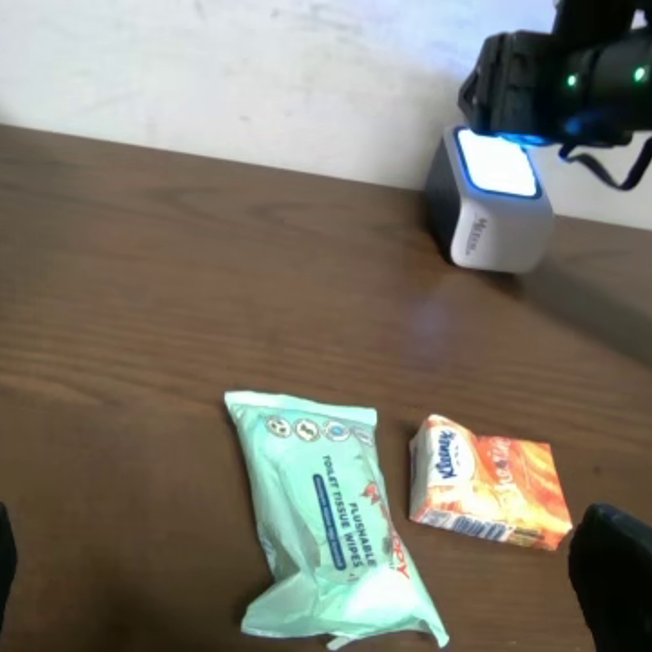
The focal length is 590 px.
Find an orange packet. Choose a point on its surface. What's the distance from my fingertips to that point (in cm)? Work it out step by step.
Where the fingertips would meet: at (282, 535), depth ~ 9.5 cm
Orange packet: at (488, 489), depth ~ 28.7 cm
Ahead = object depth - fingertip depth = 28.7 - 9.5 = 19.2 cm
Right of the fingertips ~ 9.8 cm
Down from the fingertips ~ 4.6 cm
Straight-line distance = sqrt(ahead**2 + right**2 + down**2) = sqrt(19.2**2 + 9.8**2 + 4.6**2) = 22.0 cm
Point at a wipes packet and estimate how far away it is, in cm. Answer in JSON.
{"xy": [346, 591], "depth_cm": 23.2}
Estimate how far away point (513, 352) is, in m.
0.431
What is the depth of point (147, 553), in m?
0.258
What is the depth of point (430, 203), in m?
0.582
